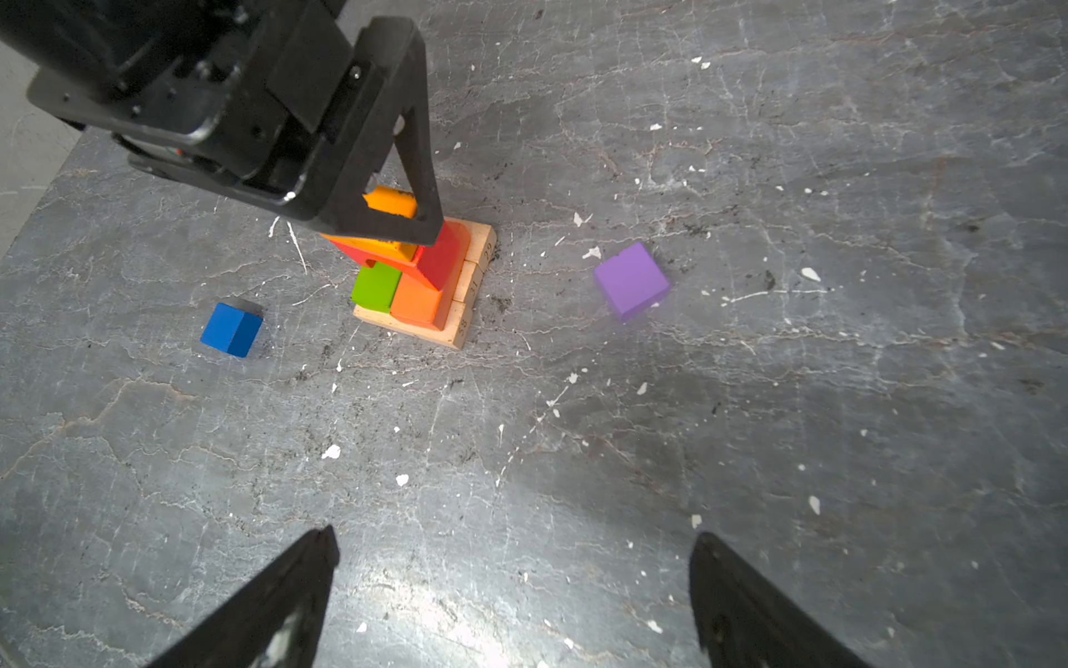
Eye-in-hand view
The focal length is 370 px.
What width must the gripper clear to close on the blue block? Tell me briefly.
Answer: 33 mm or so.
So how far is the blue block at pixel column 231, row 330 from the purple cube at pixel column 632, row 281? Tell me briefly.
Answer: approx 269 mm
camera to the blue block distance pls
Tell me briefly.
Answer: 262 mm, roughly.
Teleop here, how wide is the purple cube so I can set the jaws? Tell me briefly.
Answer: 31 mm
